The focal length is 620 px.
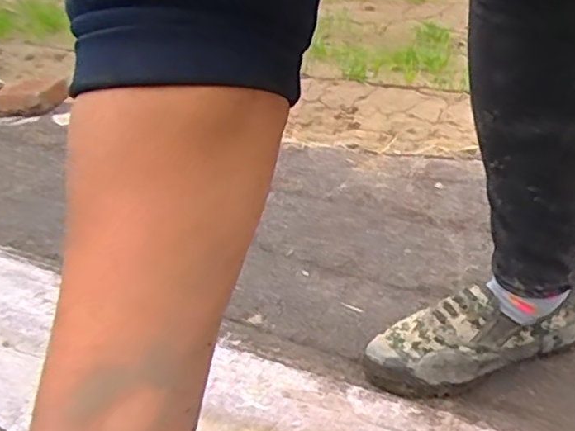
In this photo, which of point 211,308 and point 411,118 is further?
point 411,118

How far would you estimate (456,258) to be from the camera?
0.767m

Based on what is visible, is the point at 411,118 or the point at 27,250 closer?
the point at 27,250

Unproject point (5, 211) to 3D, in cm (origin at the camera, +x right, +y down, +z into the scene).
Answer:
(-43.3, -0.6, 93.2)

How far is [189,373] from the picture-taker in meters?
0.224

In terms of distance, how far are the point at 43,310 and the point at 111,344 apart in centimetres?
52.8

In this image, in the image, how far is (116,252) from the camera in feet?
0.704

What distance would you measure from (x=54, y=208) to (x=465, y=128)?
2.941ft

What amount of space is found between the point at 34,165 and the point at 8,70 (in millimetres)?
959

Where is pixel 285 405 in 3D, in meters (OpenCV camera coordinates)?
(-0.002, 0.173, 0.553)

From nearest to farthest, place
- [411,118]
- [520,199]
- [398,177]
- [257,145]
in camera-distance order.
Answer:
[257,145]
[520,199]
[398,177]
[411,118]

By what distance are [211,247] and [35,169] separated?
0.912 meters

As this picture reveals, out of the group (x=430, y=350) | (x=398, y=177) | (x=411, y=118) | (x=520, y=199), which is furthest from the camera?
(x=411, y=118)

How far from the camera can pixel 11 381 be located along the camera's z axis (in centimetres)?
59.2

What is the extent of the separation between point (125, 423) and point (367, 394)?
391 millimetres

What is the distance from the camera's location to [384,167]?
1.047 metres

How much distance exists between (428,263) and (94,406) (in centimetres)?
60.8

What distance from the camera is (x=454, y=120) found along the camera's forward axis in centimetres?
143.6

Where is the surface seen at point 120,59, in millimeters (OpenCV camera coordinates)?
(-60, -56, 220)

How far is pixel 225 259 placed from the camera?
0.231 meters

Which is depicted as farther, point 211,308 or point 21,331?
point 21,331

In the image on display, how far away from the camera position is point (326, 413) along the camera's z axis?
0.547m

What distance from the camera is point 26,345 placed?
63.3cm
